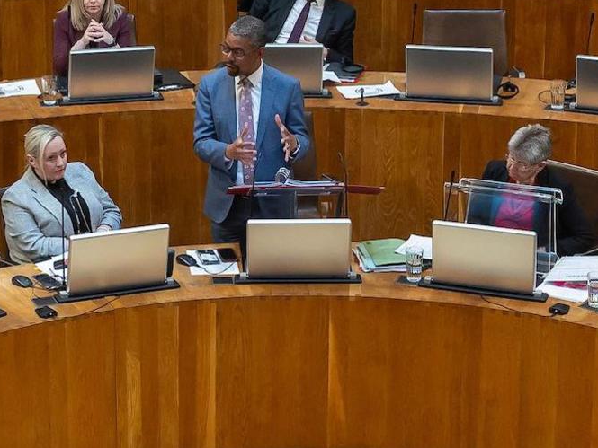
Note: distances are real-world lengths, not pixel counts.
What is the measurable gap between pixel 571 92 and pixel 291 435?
97.1 inches

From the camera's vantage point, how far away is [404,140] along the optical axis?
7739 mm

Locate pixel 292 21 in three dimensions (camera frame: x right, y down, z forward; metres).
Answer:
(-0.03, -0.97, 8.33)

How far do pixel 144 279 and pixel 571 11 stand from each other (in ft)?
12.5

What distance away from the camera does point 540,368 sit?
5892 mm

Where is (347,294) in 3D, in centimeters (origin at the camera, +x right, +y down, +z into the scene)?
(17, 24, 601)

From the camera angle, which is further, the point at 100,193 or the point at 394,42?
the point at 394,42

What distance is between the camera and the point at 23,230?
6279mm

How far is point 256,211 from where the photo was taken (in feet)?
22.5

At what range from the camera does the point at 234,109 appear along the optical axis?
6714mm

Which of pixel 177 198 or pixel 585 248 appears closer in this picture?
pixel 585 248

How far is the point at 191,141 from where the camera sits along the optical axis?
7701 millimetres

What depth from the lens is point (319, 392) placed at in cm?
612

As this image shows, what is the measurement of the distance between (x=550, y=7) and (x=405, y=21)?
761 mm

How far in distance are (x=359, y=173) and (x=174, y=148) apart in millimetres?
834

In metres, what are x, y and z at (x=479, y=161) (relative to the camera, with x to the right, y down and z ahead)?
(0.80, -0.28, 7.70)

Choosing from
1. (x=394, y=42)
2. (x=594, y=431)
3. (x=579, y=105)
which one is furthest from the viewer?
(x=394, y=42)

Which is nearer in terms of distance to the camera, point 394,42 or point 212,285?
point 212,285

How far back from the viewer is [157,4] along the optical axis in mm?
9045

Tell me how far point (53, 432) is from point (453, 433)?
1395mm

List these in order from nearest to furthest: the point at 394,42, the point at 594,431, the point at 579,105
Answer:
1. the point at 594,431
2. the point at 579,105
3. the point at 394,42

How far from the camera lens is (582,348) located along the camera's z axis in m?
5.79

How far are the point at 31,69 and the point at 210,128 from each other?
256cm
